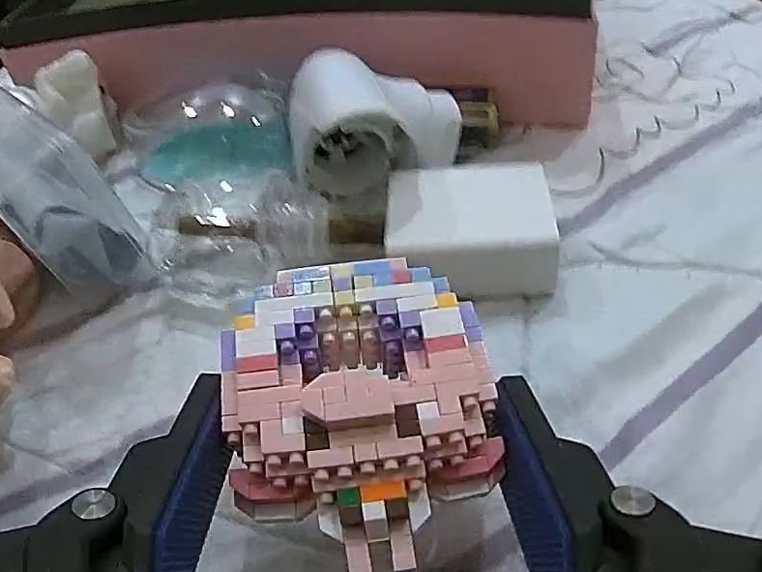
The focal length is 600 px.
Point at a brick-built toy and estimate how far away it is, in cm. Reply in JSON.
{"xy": [356, 378], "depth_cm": 10.2}
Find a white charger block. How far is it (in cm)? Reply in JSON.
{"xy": [484, 225], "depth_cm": 16.5}
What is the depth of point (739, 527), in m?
0.11
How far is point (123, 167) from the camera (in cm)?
24.1
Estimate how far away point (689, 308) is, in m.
0.15
